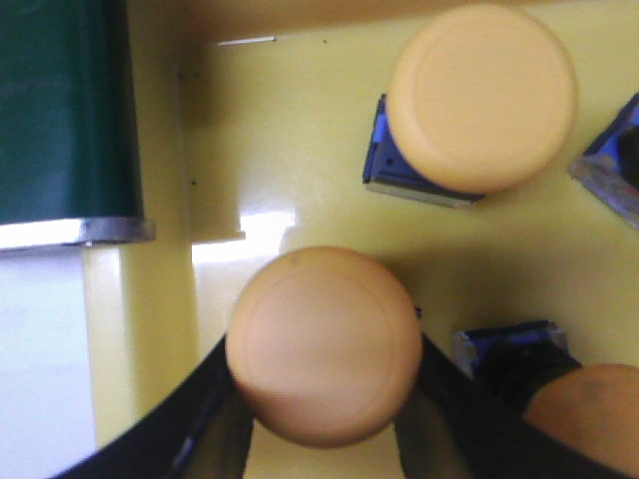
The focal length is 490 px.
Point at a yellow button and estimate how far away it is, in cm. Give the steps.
Pixel: (482, 100)
Edge pixels: (413, 167), (550, 30)
Apparent size = sqrt((550 - 413)^2 + (167 - 30)^2) = 194 px
Actual size ≈ 3.9 cm
Distance from the camera = focal length * actual size / apparent size = 490 * 3.9 / 194 = 9.9 cm
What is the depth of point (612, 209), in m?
0.173
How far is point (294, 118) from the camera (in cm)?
18.0
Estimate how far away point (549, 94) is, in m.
0.102
